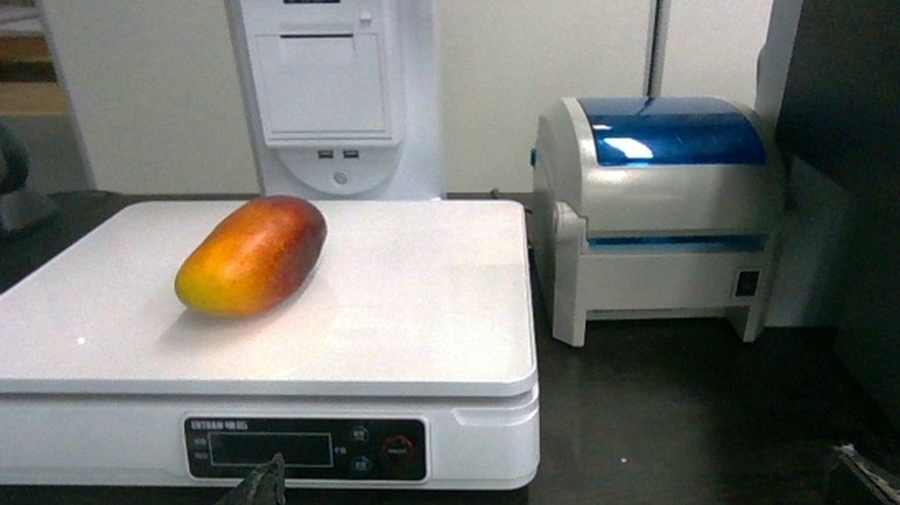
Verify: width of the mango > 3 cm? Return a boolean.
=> true
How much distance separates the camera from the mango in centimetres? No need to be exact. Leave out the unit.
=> 38
